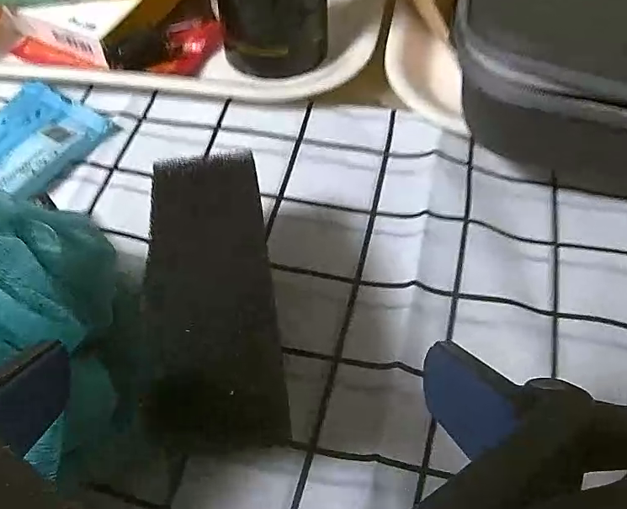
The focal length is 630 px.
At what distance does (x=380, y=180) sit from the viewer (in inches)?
12.47

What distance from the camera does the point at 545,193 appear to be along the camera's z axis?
308 millimetres

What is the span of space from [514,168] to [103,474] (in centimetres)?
24.6

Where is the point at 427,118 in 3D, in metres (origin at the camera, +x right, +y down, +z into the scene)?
(0.064, -0.074, 0.339)

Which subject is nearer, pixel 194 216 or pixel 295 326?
pixel 194 216

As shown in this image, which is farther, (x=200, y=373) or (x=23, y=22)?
(x=23, y=22)

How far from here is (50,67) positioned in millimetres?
359

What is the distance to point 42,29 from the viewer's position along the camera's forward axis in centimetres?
37.7

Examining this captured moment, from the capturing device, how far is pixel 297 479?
0.761 feet

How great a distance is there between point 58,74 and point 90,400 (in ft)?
0.81

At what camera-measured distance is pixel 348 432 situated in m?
0.24

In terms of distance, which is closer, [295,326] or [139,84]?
[295,326]

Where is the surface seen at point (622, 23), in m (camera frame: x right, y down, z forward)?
(0.153, -0.107, 0.267)

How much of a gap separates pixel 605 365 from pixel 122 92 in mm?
305

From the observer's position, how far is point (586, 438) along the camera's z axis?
81 millimetres

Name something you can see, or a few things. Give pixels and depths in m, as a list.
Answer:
- black foam sponge block (213, 294): 0.208 m
- checked cloth (470, 235): 0.292 m

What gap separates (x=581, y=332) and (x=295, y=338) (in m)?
0.13

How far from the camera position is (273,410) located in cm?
18.4
